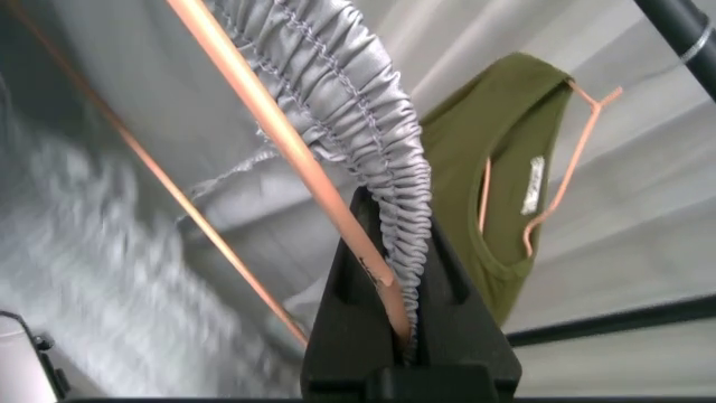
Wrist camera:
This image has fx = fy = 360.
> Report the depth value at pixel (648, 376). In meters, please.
roughly 0.916 meters
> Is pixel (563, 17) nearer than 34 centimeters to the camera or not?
no
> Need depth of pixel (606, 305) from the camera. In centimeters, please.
roughly 95.8 centimeters
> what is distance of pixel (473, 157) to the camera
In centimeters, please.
roughly 44.4 centimeters
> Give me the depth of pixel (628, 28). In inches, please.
roughly 29.5 inches
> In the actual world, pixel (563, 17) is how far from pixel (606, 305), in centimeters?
roughly 75.1 centimeters
